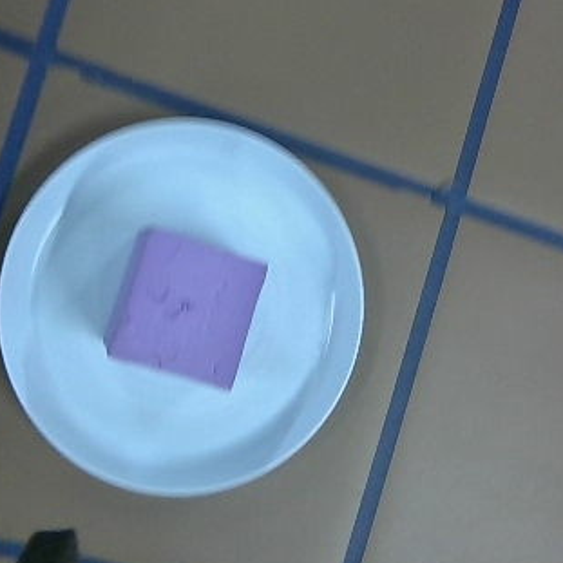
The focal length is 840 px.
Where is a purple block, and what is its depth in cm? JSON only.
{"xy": [187, 310], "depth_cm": 37.8}
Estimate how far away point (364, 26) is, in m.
0.47
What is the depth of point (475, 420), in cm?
47.9
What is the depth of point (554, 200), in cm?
49.1
